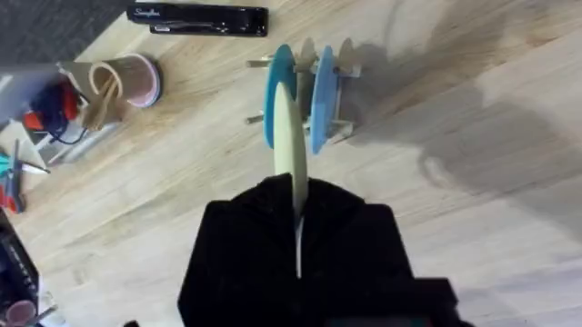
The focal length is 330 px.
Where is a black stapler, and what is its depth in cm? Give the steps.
Position in the image: (197, 18)
Opposite edges: (127, 17), (268, 22)
Size in the image = √((268 − 127)² + (22 − 17)²) = 141 px
Actual size ≈ 18.1 cm
Distance = focal length × actual size / size in the image = 330 × 18.1 / 141 = 42.4 cm
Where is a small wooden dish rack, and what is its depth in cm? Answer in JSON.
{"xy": [338, 127], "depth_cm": 41.2}
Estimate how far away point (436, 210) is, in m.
0.40
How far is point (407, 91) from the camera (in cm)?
37.9
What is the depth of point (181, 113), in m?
0.51
